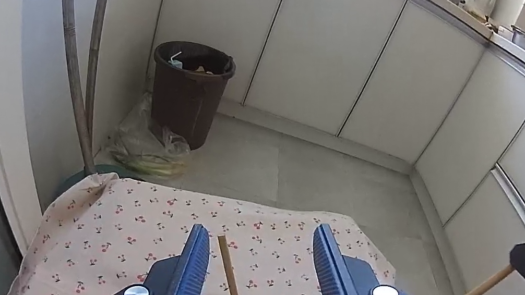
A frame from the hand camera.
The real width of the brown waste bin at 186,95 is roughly 21.8cm.
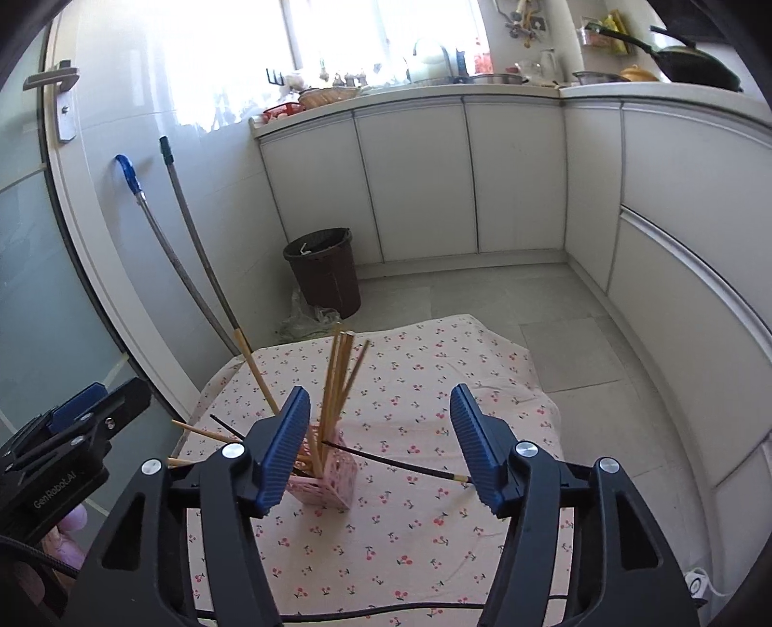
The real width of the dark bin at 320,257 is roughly 21.3cm.
